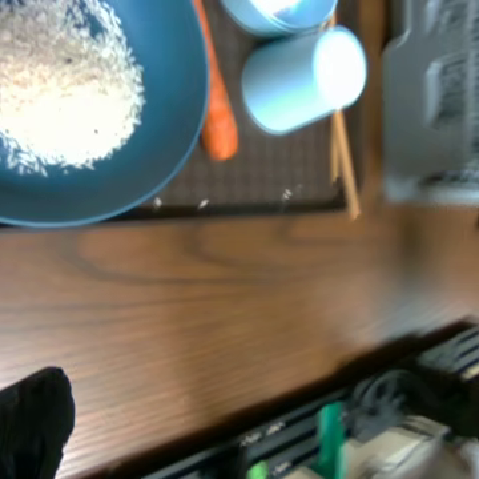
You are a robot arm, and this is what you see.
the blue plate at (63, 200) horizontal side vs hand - left
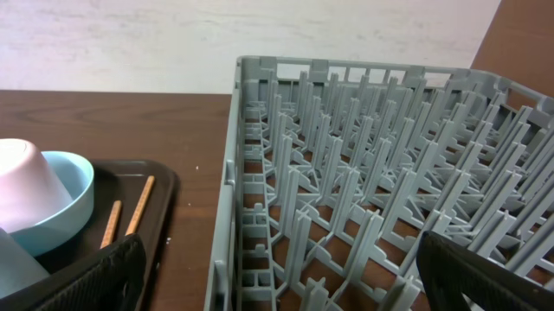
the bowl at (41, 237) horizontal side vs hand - left
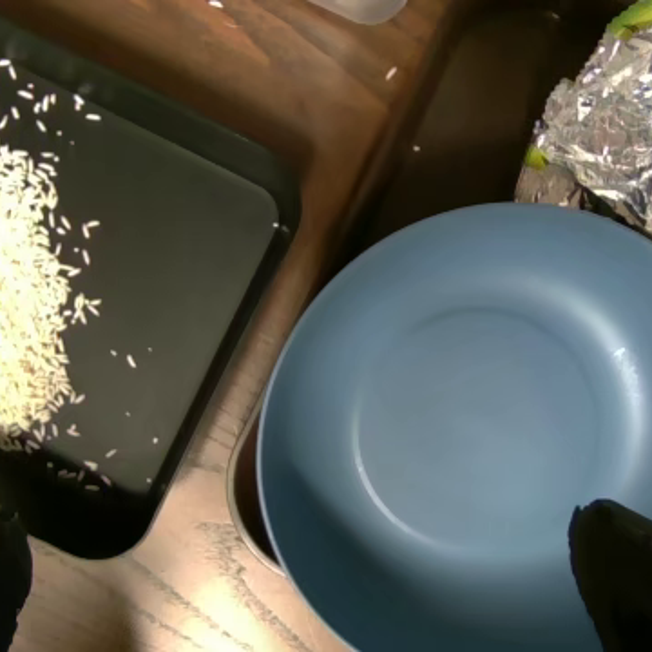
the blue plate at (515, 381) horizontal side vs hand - right
